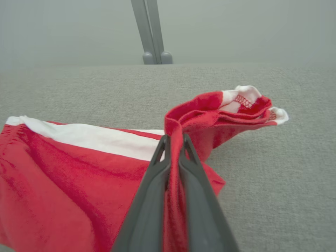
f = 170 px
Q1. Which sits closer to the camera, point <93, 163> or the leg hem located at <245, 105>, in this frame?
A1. leg hem located at <245, 105>

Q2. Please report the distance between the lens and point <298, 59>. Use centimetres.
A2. 54.2

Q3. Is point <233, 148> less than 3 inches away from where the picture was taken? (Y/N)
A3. N

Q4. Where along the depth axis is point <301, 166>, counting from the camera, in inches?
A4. 7.1

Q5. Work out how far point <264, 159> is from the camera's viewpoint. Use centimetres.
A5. 18.7

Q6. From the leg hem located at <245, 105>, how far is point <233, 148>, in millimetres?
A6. 85

